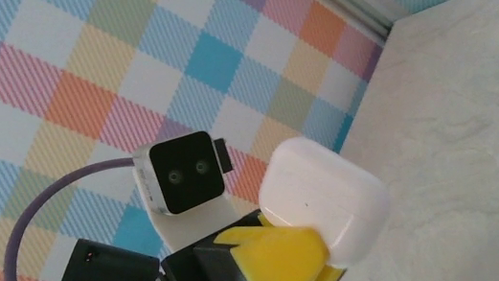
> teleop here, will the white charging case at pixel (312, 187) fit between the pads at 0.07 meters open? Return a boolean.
true
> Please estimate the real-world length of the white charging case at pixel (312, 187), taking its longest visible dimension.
5.6 centimeters
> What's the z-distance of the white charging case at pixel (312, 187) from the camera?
15.5 centimeters
